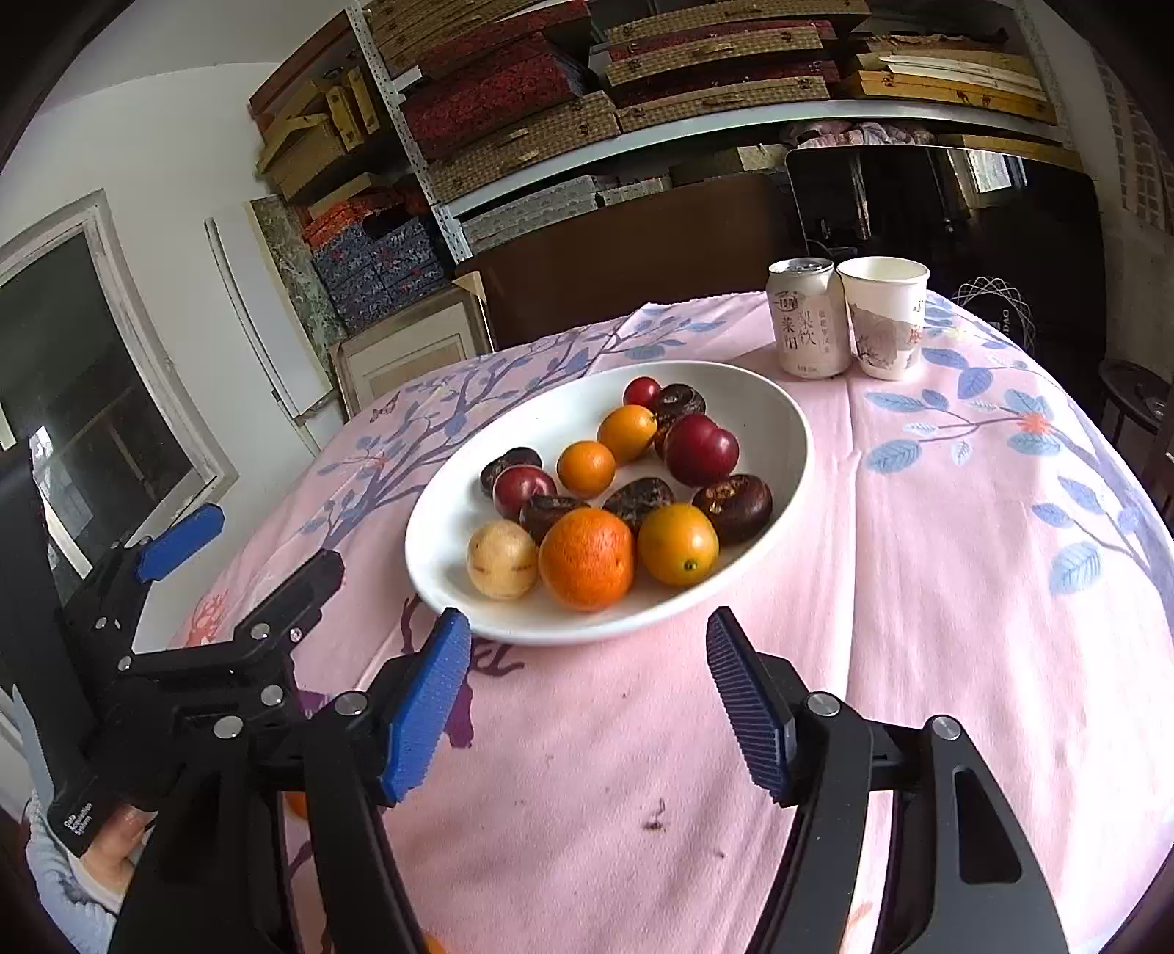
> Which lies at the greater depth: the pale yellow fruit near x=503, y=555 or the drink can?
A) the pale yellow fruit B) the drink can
B
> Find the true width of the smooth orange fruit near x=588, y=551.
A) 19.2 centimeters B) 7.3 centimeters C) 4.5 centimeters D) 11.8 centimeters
C
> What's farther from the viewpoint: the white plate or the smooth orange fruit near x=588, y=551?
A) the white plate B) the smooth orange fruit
A
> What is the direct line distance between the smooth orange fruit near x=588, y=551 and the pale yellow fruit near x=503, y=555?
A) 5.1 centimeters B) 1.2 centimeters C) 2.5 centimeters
A
